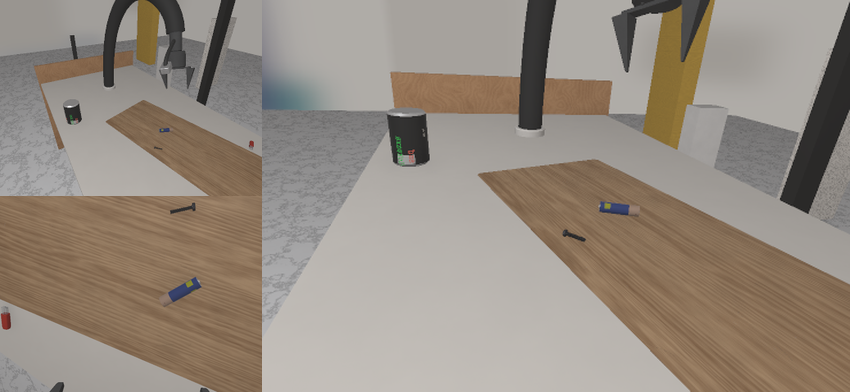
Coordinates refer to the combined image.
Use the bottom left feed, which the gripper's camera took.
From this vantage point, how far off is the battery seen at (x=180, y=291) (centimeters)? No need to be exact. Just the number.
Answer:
32
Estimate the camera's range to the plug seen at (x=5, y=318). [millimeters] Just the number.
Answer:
432
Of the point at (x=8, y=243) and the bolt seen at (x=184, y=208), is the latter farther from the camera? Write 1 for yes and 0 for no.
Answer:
0
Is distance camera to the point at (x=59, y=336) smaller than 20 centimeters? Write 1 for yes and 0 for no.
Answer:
0
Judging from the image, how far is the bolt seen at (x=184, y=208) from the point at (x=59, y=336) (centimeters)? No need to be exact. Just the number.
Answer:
33
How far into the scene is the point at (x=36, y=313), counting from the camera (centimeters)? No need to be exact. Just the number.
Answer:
42
